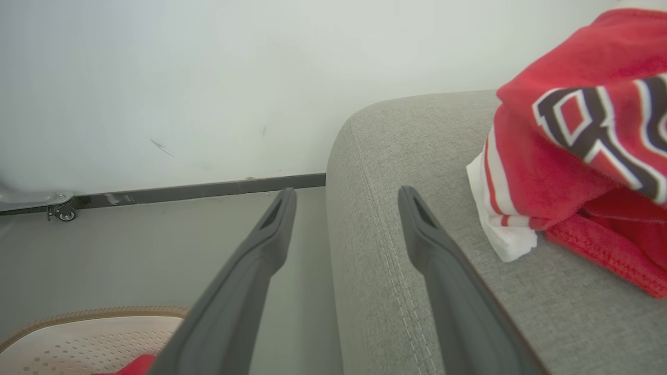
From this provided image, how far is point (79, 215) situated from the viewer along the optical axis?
745 millimetres

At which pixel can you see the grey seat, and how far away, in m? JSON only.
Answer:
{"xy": [406, 155], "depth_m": 0.265}

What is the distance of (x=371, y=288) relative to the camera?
20.9 cm

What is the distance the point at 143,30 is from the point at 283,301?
62.5 centimetres

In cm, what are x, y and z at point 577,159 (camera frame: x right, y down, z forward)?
(11.4, -2.2, 11.6)

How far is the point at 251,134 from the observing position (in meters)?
0.673

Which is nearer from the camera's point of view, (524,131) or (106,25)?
(524,131)

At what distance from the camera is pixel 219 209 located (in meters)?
0.754

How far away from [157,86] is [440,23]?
2.091ft

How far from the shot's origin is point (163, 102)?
600 mm

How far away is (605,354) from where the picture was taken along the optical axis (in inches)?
4.83

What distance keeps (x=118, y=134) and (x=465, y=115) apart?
782 mm

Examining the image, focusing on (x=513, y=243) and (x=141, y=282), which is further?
(x=141, y=282)

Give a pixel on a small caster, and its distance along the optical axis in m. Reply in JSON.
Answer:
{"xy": [65, 213], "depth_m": 0.720}

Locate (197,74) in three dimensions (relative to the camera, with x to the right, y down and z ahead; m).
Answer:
(-0.302, -0.296, 0.566)

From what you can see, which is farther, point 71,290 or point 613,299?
point 71,290

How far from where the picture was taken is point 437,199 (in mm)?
216

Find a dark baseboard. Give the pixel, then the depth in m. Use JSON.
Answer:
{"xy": [208, 190], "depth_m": 0.776}

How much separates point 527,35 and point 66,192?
1271 millimetres

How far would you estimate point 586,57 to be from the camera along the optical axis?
121 millimetres
